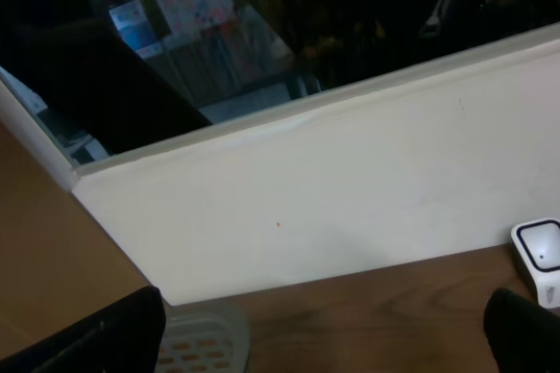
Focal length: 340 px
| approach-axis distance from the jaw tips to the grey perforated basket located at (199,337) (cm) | 20.3 |
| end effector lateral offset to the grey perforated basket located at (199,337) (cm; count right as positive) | -14.1 |
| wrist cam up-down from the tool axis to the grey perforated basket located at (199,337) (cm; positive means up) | -25.8 |
